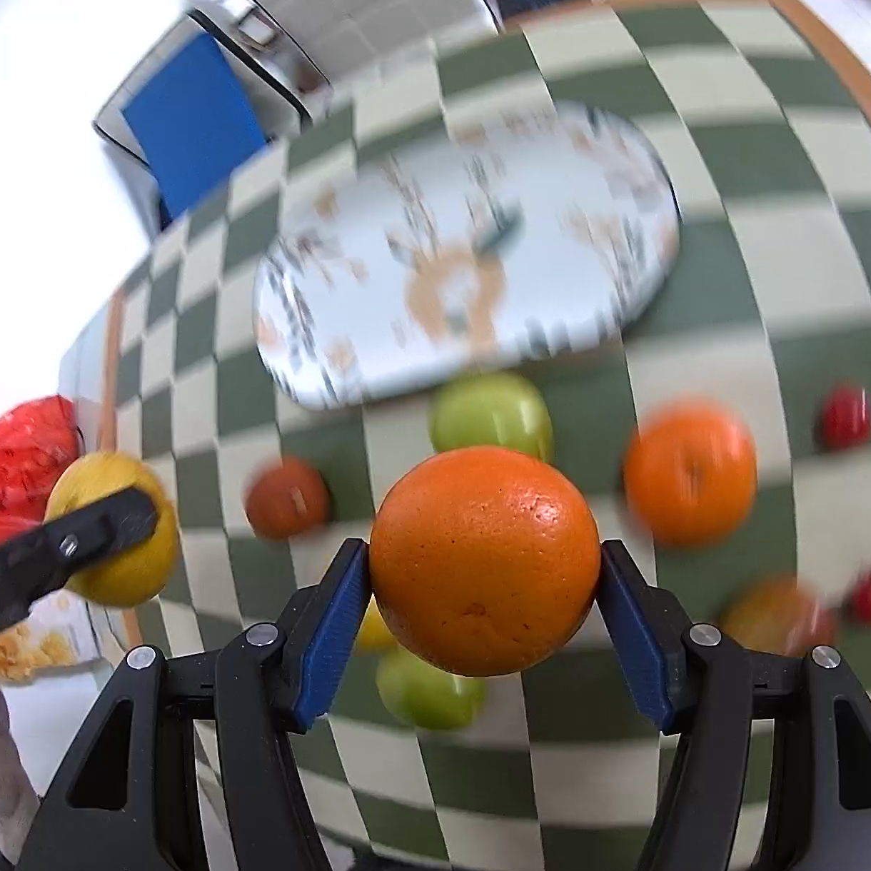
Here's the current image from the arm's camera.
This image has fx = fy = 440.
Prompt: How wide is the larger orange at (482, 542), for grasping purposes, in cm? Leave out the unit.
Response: 5.8

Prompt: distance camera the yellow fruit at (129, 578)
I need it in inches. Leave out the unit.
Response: 4.4

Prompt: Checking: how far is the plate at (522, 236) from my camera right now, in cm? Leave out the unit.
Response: 24.1

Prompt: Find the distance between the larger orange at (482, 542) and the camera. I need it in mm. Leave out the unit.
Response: 99

